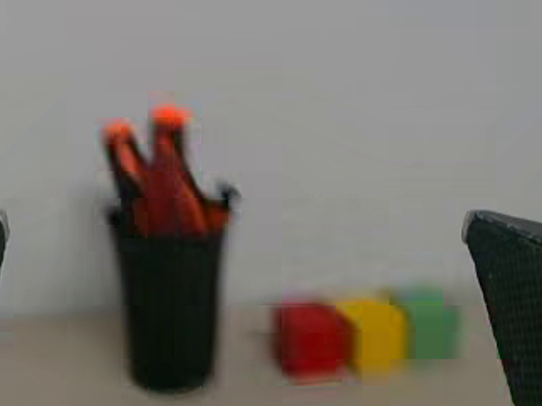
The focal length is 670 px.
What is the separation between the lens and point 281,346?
48.8 cm

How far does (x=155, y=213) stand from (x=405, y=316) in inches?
7.71

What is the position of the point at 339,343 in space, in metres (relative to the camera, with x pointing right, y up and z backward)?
(0.046, -0.096, -0.471)

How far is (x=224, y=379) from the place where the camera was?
1.513ft

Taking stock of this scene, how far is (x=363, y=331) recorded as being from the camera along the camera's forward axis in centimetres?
47.1

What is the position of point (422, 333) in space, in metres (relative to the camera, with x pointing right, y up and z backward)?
(0.104, -0.091, -0.486)

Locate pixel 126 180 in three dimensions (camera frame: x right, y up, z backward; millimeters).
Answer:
(-93, 15, -421)

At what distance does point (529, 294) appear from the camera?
91 millimetres

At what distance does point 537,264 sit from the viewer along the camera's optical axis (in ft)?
0.290

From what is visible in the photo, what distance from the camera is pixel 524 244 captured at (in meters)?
0.092

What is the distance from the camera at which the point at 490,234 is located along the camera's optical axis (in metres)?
0.101

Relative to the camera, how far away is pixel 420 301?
1.647ft

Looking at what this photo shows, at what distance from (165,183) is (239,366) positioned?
0.505ft

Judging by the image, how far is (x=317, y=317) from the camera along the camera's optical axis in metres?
0.475
